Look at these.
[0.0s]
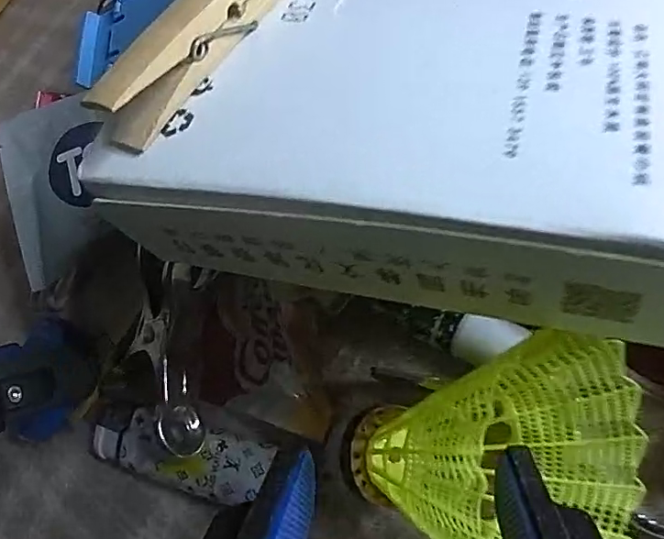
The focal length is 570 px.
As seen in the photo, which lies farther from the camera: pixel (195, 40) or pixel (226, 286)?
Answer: pixel (226, 286)
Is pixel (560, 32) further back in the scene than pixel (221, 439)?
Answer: no
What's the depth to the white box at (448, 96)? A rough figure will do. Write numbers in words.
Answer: eighty-two millimetres
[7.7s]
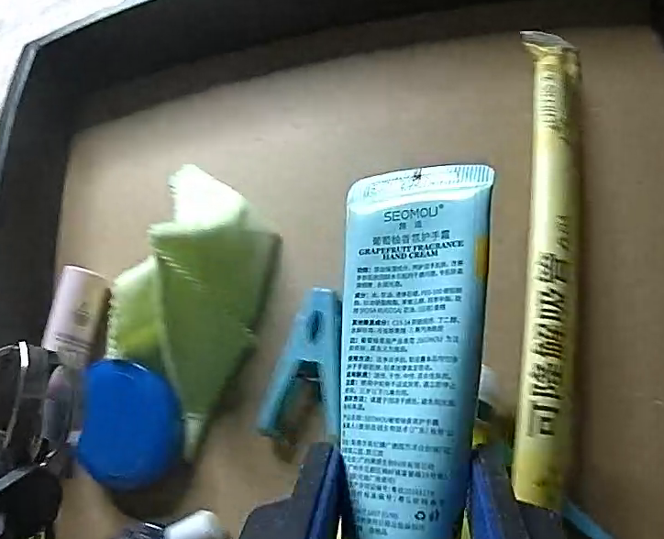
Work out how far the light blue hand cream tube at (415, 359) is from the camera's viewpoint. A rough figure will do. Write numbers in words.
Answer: one hundred fifteen millimetres
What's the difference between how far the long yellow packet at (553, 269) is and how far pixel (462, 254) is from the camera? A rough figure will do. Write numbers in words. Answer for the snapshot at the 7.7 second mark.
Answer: fifty-nine millimetres
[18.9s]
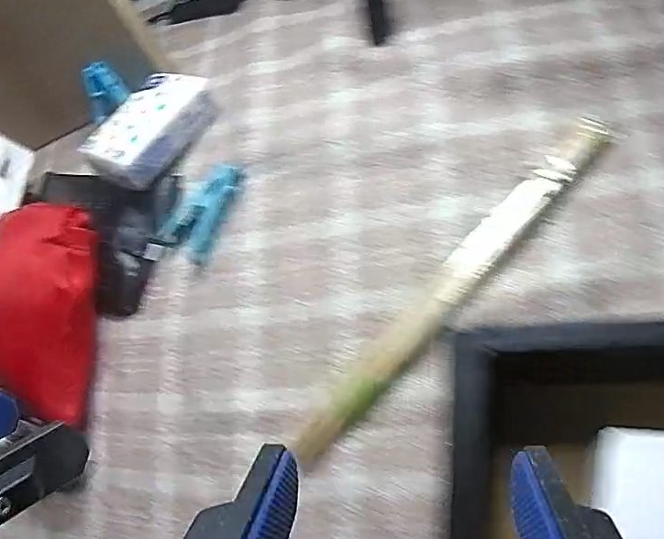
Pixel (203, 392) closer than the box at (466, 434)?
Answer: no
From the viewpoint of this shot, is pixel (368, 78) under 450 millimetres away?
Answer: yes
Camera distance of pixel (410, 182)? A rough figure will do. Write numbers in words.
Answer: two hundred fifty-eight millimetres
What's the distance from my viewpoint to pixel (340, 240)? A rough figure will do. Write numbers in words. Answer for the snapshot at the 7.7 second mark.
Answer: two hundred fourteen millimetres
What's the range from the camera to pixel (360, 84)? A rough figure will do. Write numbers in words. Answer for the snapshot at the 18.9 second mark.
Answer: two hundred ninety-three millimetres
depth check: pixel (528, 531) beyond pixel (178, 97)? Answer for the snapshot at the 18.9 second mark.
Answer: no
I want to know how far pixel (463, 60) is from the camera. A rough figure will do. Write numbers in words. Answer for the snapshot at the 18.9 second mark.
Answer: two hundred seventy-five millimetres
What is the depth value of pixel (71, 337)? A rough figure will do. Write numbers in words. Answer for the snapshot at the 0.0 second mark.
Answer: one hundred ninety-nine millimetres
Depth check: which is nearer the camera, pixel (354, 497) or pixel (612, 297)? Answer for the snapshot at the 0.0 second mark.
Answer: pixel (612, 297)
